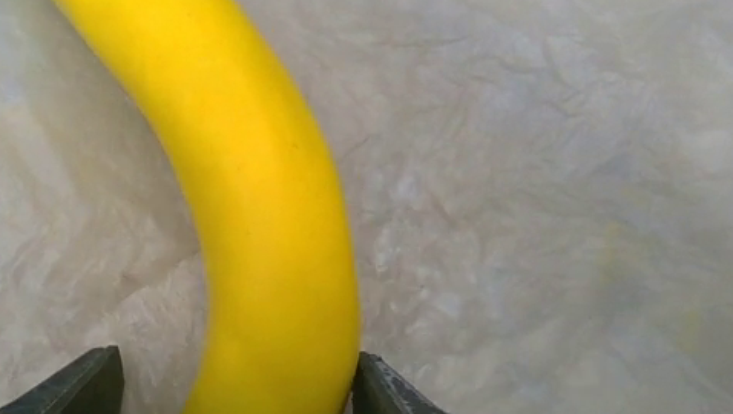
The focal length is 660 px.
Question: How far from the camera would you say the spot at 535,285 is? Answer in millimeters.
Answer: 176 millimeters

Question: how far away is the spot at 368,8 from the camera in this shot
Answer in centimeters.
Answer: 18.9 centimeters

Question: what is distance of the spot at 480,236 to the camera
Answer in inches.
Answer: 6.9 inches

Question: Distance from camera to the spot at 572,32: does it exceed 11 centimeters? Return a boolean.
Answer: True

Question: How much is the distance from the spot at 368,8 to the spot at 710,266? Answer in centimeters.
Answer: 11.6 centimeters

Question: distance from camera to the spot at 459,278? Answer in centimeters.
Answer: 17.1 centimeters

